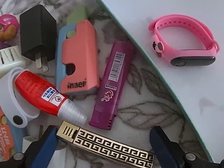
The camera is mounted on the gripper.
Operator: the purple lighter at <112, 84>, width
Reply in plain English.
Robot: Just about 20 mm.
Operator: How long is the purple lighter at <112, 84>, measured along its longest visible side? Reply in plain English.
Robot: 81 mm, roughly.
